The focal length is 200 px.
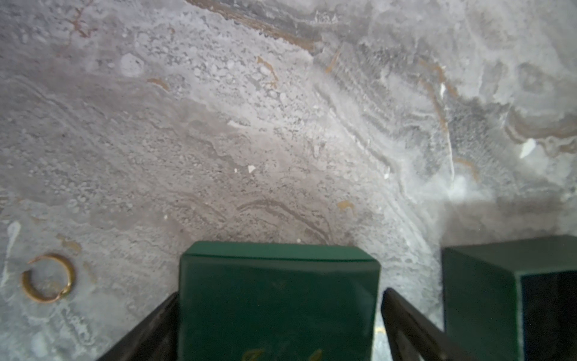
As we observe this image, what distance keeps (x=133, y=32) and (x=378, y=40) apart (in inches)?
4.62

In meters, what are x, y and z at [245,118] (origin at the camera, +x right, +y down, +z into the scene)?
(-0.018, -0.030, 0.098)

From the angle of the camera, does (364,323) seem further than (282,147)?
No

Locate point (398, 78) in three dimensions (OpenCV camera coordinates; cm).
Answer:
(6.0, -5.2, 10.6)

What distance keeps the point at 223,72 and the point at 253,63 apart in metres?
0.015

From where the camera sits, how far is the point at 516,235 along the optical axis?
0.116 meters

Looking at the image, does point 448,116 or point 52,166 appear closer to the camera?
point 52,166

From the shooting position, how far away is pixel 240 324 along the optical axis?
0.251ft

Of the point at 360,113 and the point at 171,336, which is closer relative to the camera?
the point at 171,336

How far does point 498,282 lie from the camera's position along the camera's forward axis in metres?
0.083

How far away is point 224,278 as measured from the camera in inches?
2.99

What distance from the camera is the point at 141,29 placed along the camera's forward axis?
92mm

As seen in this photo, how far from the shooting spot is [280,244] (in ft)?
0.319

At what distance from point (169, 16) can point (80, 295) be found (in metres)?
0.126

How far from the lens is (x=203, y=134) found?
0.314ft

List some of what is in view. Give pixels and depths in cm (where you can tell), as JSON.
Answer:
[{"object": "lid", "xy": [278, 271], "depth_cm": 7.7}, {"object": "gold ring", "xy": [72, 276]}]

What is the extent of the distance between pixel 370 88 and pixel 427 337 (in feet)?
0.330

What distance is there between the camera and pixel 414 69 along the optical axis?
0.107m
